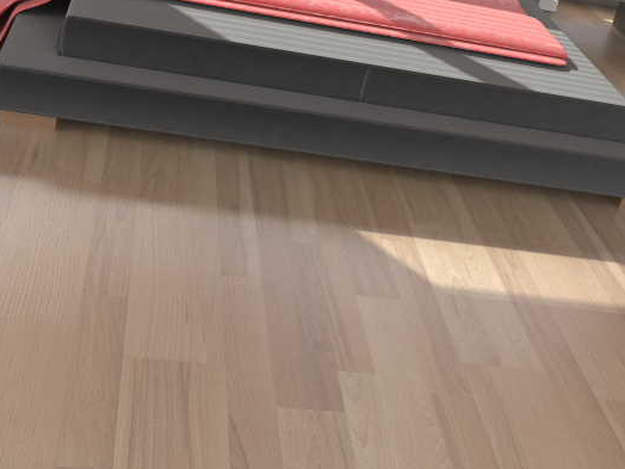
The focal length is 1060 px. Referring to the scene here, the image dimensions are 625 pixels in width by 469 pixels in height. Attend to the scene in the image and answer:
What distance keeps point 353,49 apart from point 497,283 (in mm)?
964

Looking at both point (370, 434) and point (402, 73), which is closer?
point (370, 434)

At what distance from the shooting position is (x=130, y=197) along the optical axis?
9.41 ft

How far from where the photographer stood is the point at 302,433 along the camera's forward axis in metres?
2.15

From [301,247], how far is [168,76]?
2.41ft

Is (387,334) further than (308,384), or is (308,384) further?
(387,334)

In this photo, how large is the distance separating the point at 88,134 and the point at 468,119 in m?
1.18

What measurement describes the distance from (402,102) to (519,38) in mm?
647

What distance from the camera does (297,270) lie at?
106 inches

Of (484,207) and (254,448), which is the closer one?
(254,448)

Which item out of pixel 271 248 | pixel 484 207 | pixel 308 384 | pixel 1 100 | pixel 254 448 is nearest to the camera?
pixel 254 448

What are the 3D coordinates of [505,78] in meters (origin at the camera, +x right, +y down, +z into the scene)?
(0.63, -0.51, 3.43)

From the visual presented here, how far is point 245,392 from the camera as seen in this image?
7.32 ft

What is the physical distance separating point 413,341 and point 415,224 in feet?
2.02

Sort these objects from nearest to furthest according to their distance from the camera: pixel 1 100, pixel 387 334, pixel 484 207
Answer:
pixel 387 334
pixel 1 100
pixel 484 207

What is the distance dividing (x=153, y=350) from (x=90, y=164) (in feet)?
2.86

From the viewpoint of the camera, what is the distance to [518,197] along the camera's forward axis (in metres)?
3.38

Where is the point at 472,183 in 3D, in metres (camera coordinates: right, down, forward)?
(0.52, -0.17, 3.41)

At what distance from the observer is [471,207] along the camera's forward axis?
324 cm

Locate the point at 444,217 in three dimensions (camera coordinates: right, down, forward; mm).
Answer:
(394, -50, 3139)

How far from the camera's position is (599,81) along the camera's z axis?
142 inches

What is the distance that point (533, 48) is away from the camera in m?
3.67

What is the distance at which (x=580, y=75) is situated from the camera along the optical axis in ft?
11.9
